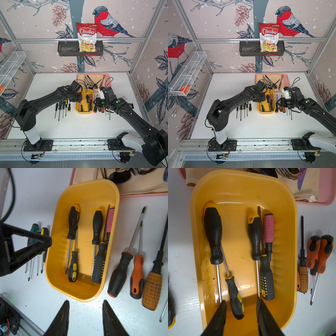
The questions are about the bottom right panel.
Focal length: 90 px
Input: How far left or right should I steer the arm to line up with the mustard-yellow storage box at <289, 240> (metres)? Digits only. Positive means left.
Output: -0.086
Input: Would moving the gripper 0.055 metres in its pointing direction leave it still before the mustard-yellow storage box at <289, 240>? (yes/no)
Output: Yes
